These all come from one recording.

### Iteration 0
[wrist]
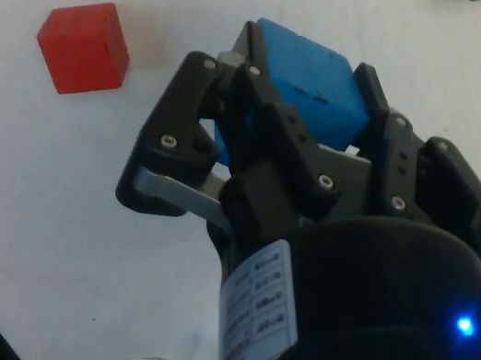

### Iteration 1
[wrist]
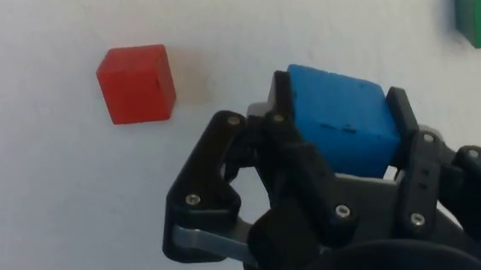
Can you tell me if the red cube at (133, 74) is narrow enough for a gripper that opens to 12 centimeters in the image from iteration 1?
yes
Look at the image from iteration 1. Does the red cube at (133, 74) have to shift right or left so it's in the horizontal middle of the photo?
right
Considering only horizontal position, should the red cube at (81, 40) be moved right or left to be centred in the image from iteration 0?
right
